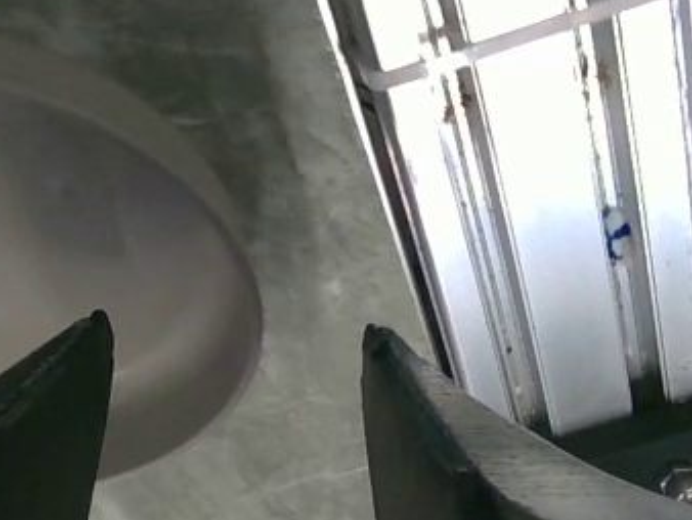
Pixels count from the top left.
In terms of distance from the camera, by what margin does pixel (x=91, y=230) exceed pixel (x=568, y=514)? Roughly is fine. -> roughly 0.10 meters
